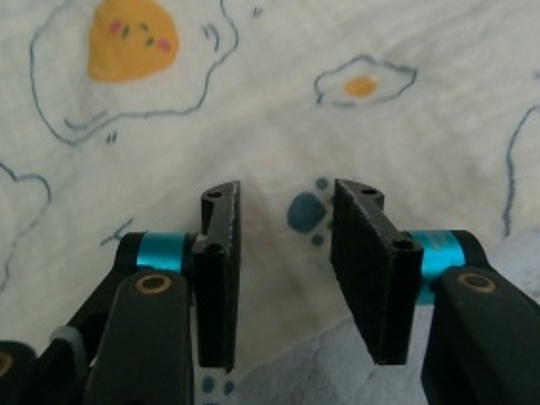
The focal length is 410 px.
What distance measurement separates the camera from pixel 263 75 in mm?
132

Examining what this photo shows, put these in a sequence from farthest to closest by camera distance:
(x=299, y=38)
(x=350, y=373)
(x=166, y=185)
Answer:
1. (x=299, y=38)
2. (x=166, y=185)
3. (x=350, y=373)

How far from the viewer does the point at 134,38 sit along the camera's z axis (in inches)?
5.53

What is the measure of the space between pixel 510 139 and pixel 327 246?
0.061 m

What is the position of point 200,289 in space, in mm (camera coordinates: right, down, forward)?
(-12, 15, 72)

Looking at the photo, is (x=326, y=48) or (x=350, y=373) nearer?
(x=350, y=373)

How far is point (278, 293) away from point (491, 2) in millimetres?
120

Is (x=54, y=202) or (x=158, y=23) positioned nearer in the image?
(x=54, y=202)

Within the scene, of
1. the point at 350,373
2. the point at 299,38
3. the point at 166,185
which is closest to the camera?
the point at 350,373

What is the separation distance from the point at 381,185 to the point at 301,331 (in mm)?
45

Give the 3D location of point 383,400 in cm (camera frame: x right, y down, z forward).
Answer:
(2.5, 4.5, 9.5)

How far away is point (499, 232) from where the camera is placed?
0.110 metres

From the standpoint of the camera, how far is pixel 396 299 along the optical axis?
0.070m

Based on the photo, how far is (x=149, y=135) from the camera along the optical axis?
125 mm

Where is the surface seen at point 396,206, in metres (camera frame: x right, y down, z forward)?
(0.033, 0.001, 0.111)

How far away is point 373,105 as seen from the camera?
0.415 ft

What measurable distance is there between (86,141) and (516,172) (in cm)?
12.5

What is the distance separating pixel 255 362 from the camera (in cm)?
9.9

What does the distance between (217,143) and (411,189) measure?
56mm

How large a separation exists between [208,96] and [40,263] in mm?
70

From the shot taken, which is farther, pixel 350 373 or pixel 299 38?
pixel 299 38

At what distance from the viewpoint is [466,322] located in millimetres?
59

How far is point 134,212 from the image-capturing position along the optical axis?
4.52 inches
